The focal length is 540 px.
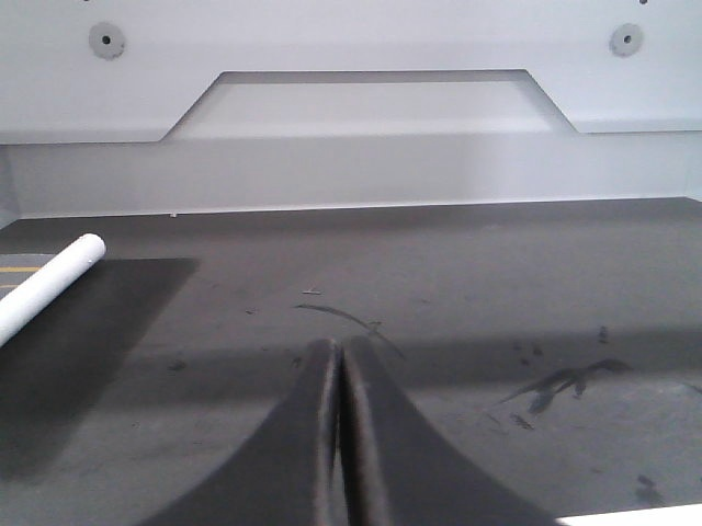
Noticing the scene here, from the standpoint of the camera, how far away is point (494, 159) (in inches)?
39.44

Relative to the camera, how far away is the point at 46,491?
342mm

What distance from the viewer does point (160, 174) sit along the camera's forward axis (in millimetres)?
953

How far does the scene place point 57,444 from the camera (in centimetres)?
38.4

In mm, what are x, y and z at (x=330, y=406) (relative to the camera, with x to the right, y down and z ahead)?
(-1, 28, 88)

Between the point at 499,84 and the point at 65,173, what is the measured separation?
2.522ft

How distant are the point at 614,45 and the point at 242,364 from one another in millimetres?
851

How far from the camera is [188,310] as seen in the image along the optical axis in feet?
1.934

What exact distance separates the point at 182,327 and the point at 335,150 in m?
0.505

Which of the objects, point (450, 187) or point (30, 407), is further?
point (450, 187)

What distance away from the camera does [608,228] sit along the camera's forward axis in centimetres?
86.2

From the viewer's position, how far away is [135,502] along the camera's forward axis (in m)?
0.333

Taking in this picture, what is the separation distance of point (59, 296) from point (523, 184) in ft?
2.623

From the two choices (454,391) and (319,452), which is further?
(454,391)

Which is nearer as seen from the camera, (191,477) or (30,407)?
(191,477)

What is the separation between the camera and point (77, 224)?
0.923 metres

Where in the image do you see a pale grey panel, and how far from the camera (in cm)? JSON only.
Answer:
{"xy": [329, 37], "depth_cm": 88.9}

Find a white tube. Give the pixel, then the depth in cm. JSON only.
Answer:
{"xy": [49, 278], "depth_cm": 59.4}

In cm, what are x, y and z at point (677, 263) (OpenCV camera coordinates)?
(44.5, 3.5, 71.5)
